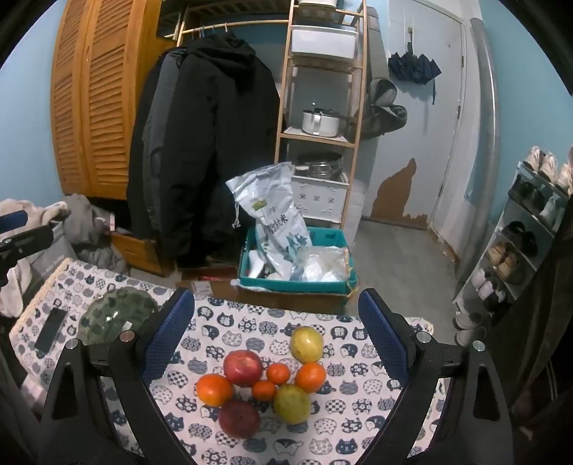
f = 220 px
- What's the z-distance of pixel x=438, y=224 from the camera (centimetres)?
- Looks like 150.1 cm.
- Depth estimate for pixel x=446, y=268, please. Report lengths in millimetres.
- Pixel x=446, y=268 sits about 1225 mm away.
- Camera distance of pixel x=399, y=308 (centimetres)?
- 96.1 cm, roughly.
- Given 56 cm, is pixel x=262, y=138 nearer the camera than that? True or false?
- false
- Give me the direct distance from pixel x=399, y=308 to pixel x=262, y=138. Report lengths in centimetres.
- It's about 102.1 cm.
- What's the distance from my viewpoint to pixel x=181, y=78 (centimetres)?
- 50.7 cm or so.
